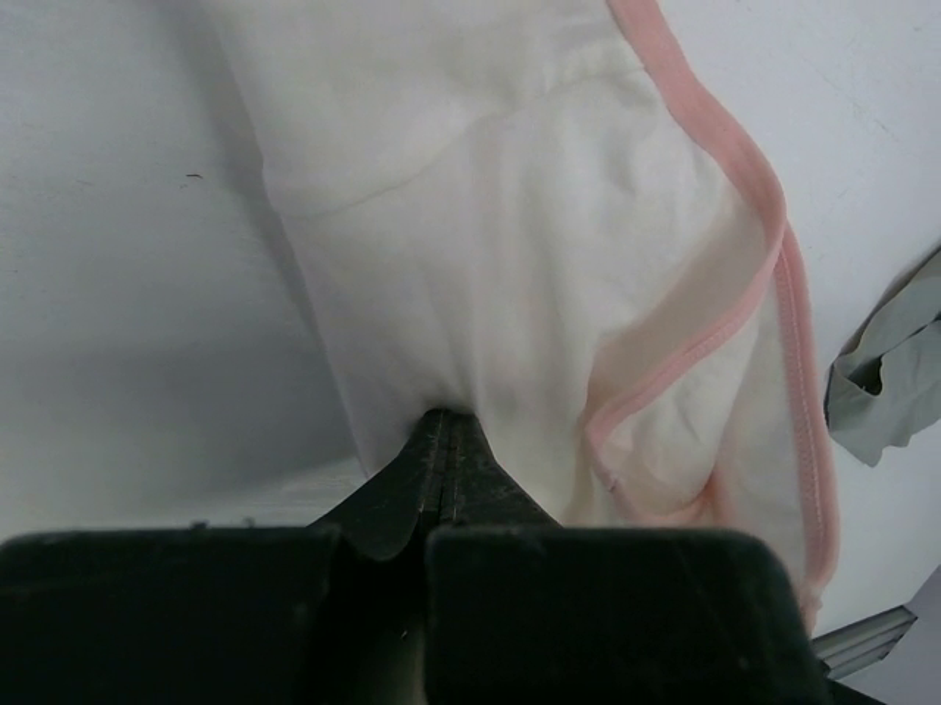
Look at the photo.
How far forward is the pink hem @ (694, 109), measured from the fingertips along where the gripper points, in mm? roughly 55 millimetres
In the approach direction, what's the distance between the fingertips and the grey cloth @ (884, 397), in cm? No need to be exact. roughly 7 centimetres
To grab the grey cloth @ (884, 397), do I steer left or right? right
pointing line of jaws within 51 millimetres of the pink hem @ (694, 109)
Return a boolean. false
